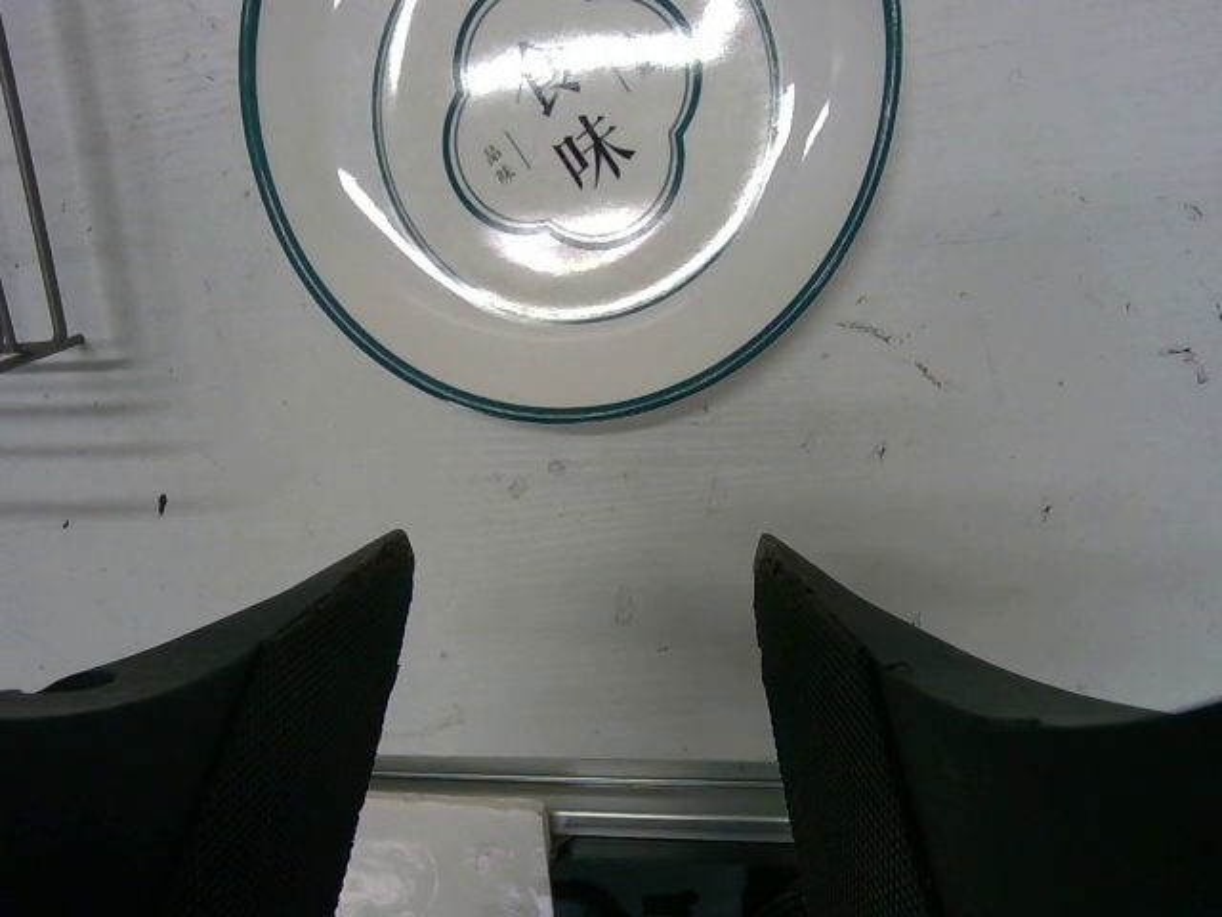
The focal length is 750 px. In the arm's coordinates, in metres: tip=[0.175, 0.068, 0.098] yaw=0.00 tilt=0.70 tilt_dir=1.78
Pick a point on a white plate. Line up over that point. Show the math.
White plate: at (569, 191)
Spot straight below the gripper: (640, 465)
Gap right in the image ~ -0.021 m
Gap up in the image ~ 0.081 m
Image right, in the arm's axes = (cos(yaw), sin(yaw)) = (cos(0.00), sin(0.00)) = (1.000, 0.000)
Image up, in the arm's axes = (-sin(yaw), cos(yaw)) = (0.000, 1.000)
Move = gap right * image right + gap up * image up = -0.021 * (1.000, 0.000) + 0.081 * (0.000, 1.000) = (-0.021, 0.081) m
Target = tip + move = (0.175, 0.068) + (-0.021, 0.081) = (0.154, 0.149) m
Distance to move = sqrt((-0.021)**2 + 0.081**2) = 0.084 m
Lined up to begin with (within 0.02 m)? 0.084 >= 0.02, so no
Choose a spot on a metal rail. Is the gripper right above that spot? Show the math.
Metal rail: at (669, 774)
Spot straight below the gripper: (640, 465)
Gap right in the image ~ 0.012 m
Gap up in the image ~ -0.111 m
Image right, in the arm's axes = (cos(yaw), sin(yaw)) = (cos(0.00), sin(0.00)) = (1.000, 0.000)
Image up, in the arm's axes = (-sin(yaw), cos(yaw)) = (0.000, 1.000)
Move = gap right * image right + gap up * image up = 0.012 * (1.000, 0.000) + (-0.111) * (0.000, 1.000) = (0.012, -0.111) m
Target = tip + move = (0.175, 0.068) + (0.012, -0.111) = (0.187, -0.043) m
Distance to move = sqrt(0.012**2 + (-0.111)**2) = 0.112 m
Lined up (within 0.02 m)? 0.112 >= 0.02, so no
